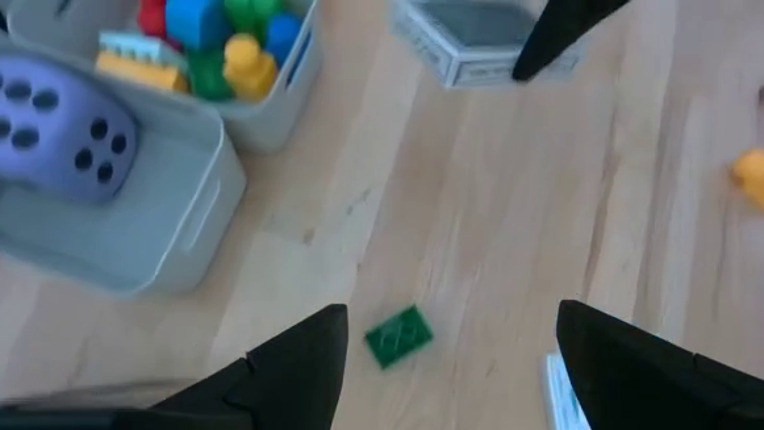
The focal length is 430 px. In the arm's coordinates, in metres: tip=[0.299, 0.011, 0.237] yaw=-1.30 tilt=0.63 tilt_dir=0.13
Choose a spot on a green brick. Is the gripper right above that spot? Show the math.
Green brick: at (399, 334)
Where the gripper would land: (395, 344)
Gap right in the picture ≈ 0.003 m
Gap up in the picture ≈ 0.007 m
Picture right, in the arm's axes = (cos(yaw), sin(yaw)) = (cos(-1.30), sin(-1.30)) = (0.267, -0.964)
Picture up, in the arm's axes = (-sin(yaw), cos(yaw)) = (0.964, 0.267)
Move = gap right * picture right + gap up * picture up = 0.003 * (0.267, -0.964) + 0.007 * (0.964, 0.267) = (0.008, -0.001) m
Target = tip + move = (0.299, 0.011) + (0.008, -0.001) = (0.307, 0.010) m
Length of the move = sqrt(0.008^2 + (-0.001)^2) = 0.008 m
Lined up (within 0.02 m)? 0.008 < 0.02, so yes
